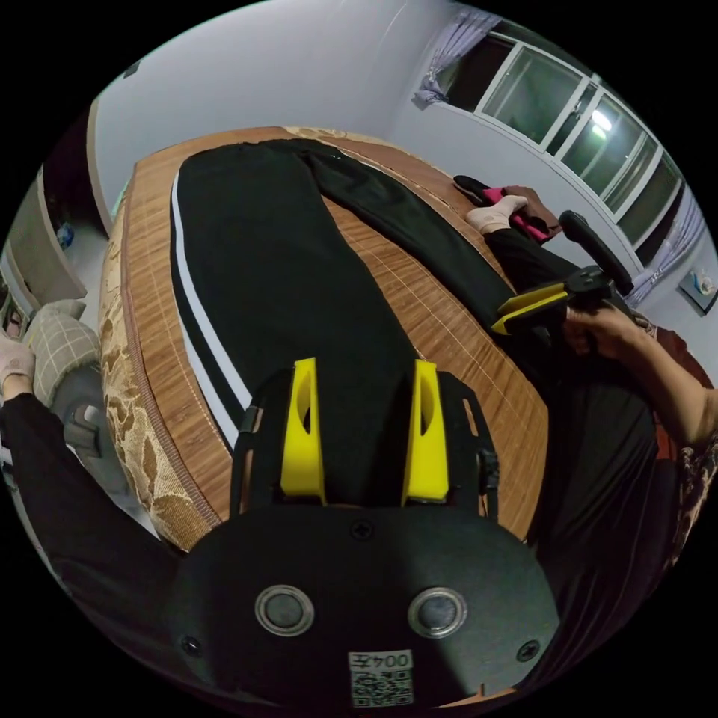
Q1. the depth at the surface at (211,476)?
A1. 0.139m

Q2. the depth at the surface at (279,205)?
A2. 0.302m

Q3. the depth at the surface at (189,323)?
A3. 0.181m

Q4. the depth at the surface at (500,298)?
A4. 0.381m

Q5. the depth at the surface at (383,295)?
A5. 0.290m

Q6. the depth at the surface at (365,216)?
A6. 0.376m

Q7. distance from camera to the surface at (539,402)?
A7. 0.319m

